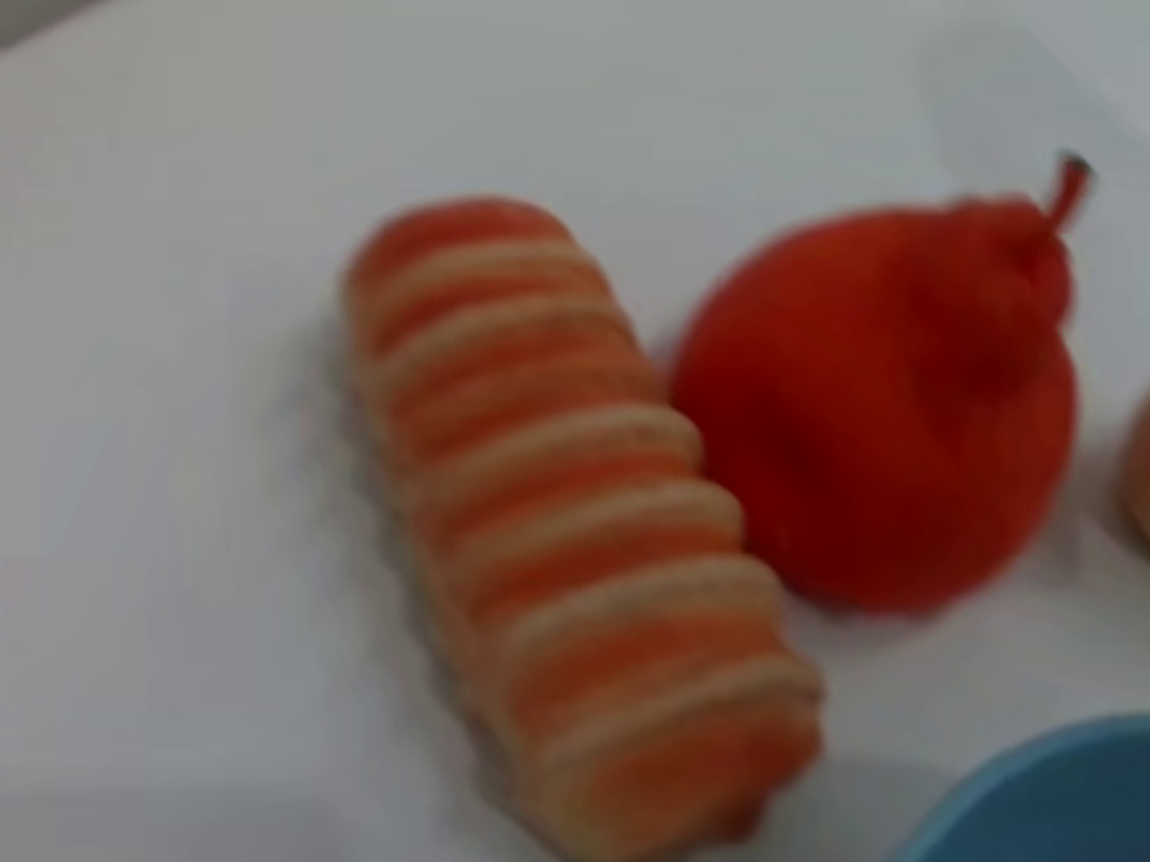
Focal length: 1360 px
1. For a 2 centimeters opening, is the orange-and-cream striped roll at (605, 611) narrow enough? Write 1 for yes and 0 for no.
0
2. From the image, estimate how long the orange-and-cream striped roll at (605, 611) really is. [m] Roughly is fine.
The actual length of the orange-and-cream striped roll at (605, 611) is close to 0.14 meters.
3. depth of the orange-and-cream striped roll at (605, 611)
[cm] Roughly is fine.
The orange-and-cream striped roll at (605, 611) lies at roughly 24 centimeters from the camera.
